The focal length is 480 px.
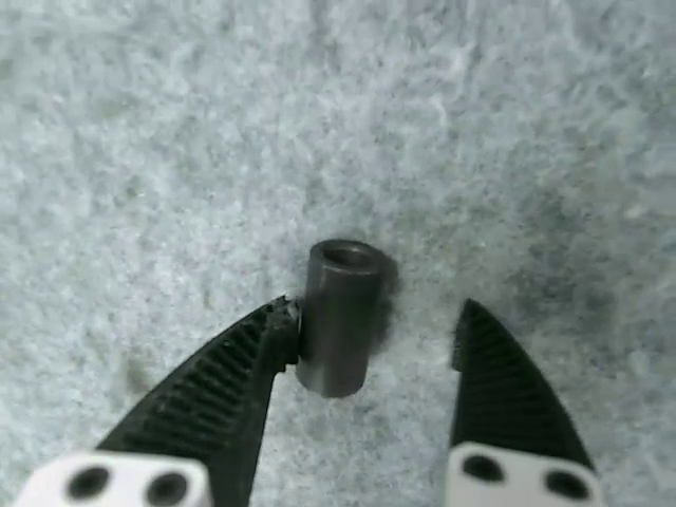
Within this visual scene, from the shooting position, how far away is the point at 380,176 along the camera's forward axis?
106 millimetres

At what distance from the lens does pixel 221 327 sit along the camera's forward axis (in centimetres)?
12.4

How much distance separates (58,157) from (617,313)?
5.30 inches

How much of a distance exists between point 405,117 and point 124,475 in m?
0.083

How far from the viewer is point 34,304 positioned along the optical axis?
0.125 m

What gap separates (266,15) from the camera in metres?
0.095

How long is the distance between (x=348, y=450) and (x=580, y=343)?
0.226 feet

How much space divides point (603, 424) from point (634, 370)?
0.018 m

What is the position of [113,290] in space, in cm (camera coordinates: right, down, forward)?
(-5.5, 1.1, 12.2)

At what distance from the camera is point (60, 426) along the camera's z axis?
0.141m

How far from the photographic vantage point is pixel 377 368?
12.6 centimetres

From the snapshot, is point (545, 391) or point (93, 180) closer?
point (545, 391)

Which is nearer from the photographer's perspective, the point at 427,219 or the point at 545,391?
the point at 545,391

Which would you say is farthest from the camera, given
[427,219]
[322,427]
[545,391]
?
[322,427]

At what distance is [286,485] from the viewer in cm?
14.5

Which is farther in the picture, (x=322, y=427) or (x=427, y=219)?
(x=322, y=427)

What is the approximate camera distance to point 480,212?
0.352 feet

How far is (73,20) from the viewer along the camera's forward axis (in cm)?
9.8

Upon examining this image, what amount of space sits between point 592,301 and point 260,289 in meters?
0.079

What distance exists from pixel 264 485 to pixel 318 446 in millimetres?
23

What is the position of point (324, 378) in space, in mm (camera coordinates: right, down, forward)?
(-2, 30, 110)

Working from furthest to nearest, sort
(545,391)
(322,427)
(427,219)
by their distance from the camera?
(322,427) → (427,219) → (545,391)

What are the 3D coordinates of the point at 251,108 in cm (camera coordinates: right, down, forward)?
(-1.7, -3.0, 10.2)
